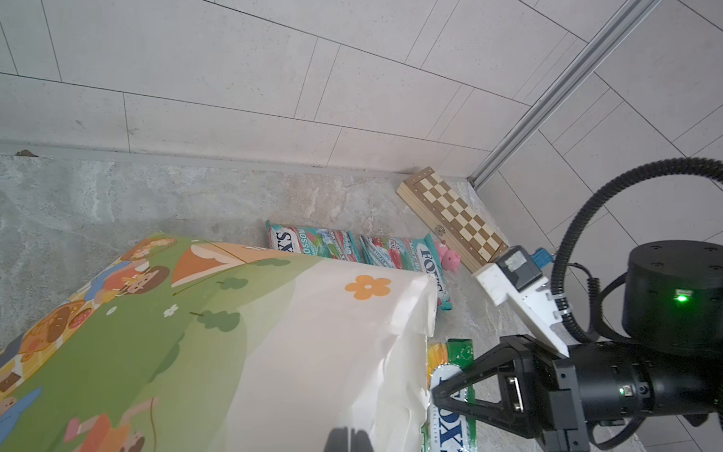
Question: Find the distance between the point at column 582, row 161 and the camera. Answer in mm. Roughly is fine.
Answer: Roughly 735 mm

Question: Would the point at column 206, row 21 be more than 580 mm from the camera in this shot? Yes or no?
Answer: No

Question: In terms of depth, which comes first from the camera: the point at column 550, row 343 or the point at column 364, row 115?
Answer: The point at column 550, row 343

